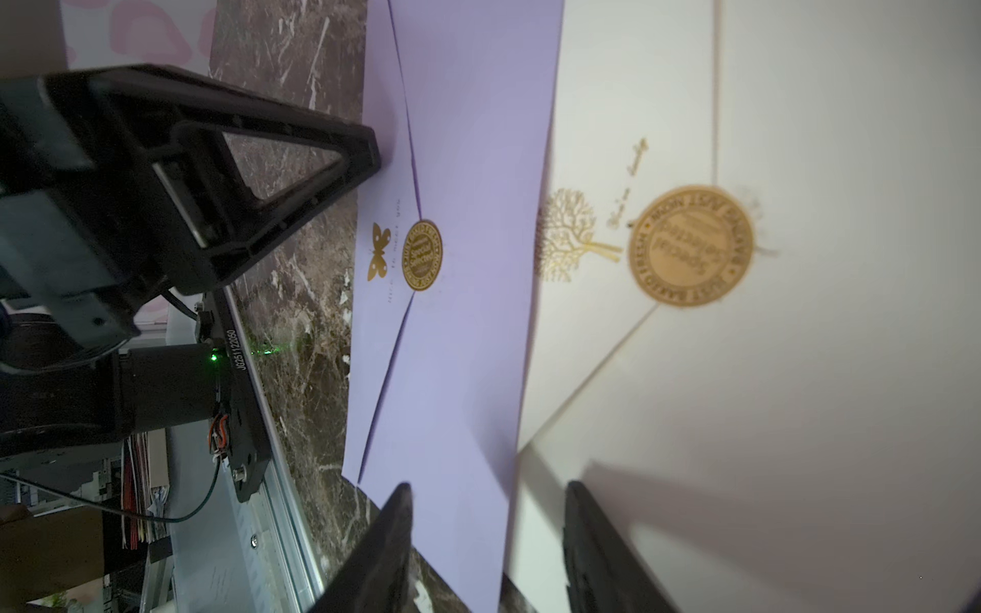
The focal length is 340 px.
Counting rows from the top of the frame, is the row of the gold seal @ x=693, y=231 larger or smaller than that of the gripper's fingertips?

Smaller.

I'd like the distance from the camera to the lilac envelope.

About 4.9 inches.

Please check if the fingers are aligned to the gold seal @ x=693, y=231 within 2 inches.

No.

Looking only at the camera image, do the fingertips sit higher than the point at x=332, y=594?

Yes.

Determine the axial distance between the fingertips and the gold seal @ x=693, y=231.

About 0.6 inches.

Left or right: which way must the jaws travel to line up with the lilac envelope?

Left.

